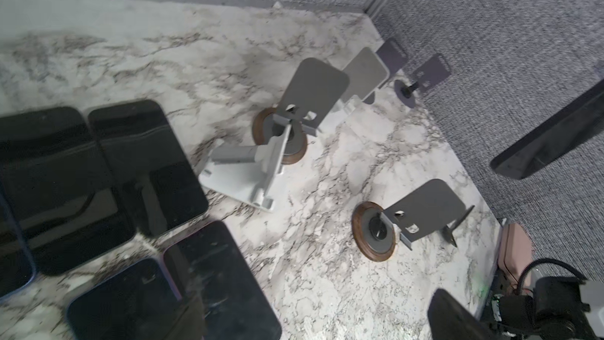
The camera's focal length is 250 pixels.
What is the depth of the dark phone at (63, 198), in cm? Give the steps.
Real span ≈ 14.5 cm
Edge pixels: (23, 113), (92, 258)
Apparent span = √((92 − 23)² + (258 − 113)²) = 161 px
Depth = focal length × real span / apparent span = 250 × 14.5 / 161 = 22.5 cm
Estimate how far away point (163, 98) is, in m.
0.33
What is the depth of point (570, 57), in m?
0.56
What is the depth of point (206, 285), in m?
0.26
